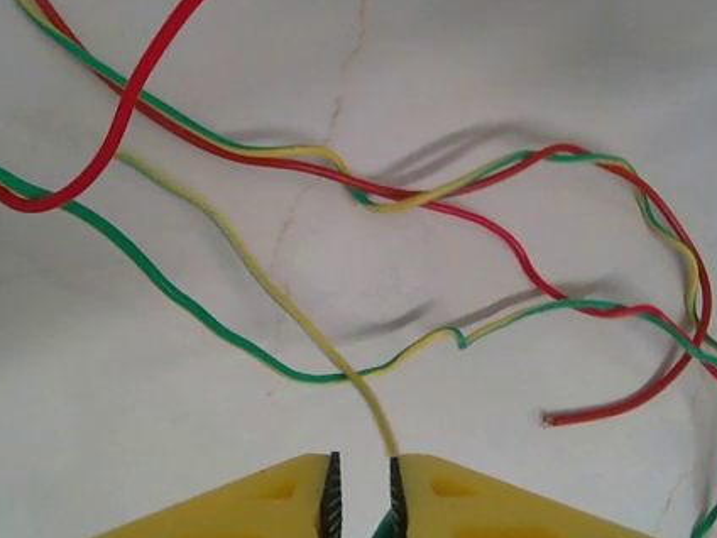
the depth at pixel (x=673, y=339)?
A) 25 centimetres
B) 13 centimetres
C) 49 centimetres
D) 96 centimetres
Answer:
A) 25 centimetres
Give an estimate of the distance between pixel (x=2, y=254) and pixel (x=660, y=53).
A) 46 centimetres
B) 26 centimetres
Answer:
B) 26 centimetres
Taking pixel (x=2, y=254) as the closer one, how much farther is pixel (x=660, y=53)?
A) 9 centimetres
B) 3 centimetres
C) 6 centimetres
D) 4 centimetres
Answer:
A) 9 centimetres
